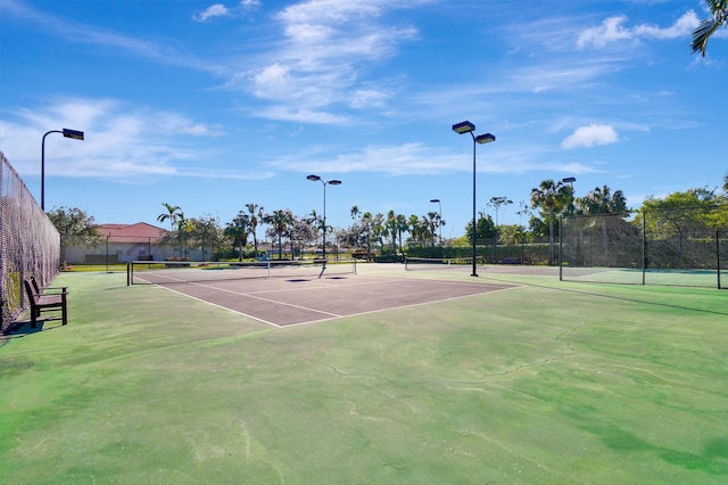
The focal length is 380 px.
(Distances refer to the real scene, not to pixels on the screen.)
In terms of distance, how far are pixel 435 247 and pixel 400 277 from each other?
3069 cm

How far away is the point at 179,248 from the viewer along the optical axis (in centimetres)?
5503

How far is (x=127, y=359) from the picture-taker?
5469 millimetres

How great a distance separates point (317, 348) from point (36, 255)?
11.5 meters

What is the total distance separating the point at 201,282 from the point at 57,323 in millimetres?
10404

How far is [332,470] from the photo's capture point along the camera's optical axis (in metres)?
2.71

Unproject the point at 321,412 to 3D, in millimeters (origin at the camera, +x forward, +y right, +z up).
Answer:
(3660, -406, -1617)

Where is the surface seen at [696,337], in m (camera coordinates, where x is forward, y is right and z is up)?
(6.62, 5.73, -1.64)

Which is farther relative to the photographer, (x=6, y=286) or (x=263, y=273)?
(x=263, y=273)

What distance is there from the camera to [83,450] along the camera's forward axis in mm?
2994

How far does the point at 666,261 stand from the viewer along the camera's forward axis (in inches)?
1062

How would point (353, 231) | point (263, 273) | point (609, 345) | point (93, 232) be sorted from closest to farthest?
point (609, 345) < point (263, 273) < point (93, 232) < point (353, 231)

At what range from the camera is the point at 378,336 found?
6812 millimetres

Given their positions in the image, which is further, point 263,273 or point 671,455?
point 263,273

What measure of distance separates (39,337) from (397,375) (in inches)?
263

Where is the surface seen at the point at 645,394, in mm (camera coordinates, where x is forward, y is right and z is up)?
(4059, 2969, -1601)

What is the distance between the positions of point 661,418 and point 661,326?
5211 mm

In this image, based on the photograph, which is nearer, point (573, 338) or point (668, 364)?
point (668, 364)

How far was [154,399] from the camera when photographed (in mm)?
3996

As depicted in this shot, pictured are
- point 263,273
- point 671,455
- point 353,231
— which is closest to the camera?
point 671,455

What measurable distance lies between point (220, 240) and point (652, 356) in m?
52.2

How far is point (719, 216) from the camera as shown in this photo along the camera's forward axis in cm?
2708

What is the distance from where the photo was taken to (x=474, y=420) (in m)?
3.47
